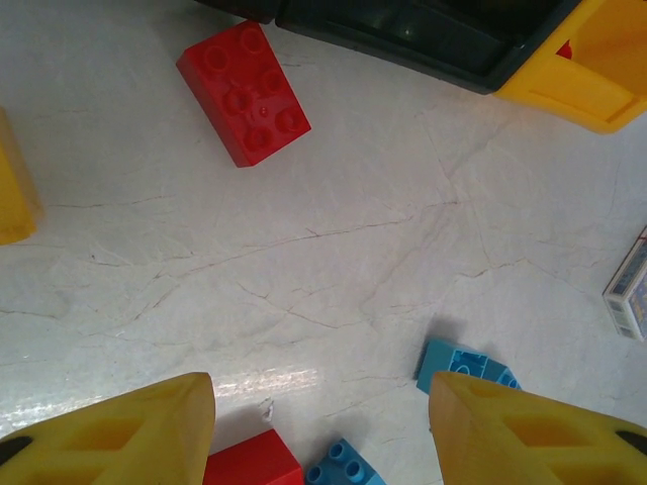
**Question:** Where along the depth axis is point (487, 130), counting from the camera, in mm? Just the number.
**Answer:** 246

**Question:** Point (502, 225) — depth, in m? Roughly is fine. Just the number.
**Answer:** 0.26

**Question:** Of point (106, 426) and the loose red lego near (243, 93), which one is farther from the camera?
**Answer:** loose red lego near (243, 93)

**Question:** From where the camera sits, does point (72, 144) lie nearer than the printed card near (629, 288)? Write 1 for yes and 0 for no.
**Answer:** 1

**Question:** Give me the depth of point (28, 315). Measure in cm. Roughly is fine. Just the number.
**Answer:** 14

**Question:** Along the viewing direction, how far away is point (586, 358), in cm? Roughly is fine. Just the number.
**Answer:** 34

